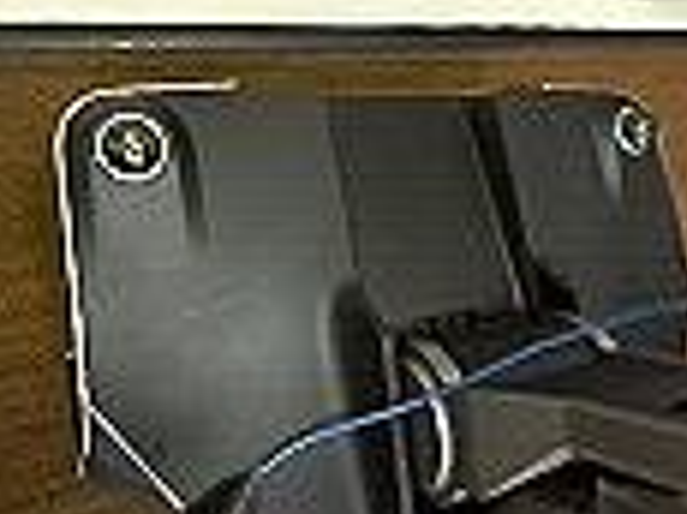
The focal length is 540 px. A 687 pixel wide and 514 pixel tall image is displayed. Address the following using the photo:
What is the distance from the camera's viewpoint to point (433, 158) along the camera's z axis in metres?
0.574

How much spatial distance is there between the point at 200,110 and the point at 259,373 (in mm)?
225

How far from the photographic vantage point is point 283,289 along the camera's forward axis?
1.483 feet

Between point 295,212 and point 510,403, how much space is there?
0.235 m

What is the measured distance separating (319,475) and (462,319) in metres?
0.197

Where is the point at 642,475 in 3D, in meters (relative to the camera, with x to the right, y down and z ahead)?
(0.145, 0.106, 0.264)

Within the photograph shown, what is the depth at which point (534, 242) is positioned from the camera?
551 mm

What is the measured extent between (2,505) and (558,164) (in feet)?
2.309

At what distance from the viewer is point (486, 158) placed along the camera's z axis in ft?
1.914

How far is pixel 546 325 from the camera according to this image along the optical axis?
44.0 centimetres

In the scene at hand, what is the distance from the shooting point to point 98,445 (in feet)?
1.297

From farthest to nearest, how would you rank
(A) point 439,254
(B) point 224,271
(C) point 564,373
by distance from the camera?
(A) point 439,254 → (B) point 224,271 → (C) point 564,373

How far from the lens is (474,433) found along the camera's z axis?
1.196 feet

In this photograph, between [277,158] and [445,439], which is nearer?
[445,439]

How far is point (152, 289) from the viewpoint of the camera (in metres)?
0.422

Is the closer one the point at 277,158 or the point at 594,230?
the point at 277,158

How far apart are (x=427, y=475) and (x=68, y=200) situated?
339mm

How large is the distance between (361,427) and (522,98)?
38.0 centimetres

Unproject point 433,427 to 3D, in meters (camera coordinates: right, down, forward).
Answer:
(0.065, 0.124, 0.394)

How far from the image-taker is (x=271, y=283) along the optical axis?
1.478ft

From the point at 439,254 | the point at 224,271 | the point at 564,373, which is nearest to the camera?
the point at 564,373

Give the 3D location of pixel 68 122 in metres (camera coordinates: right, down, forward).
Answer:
(-0.209, -0.102, 0.413)

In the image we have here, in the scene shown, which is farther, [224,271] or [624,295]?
[624,295]
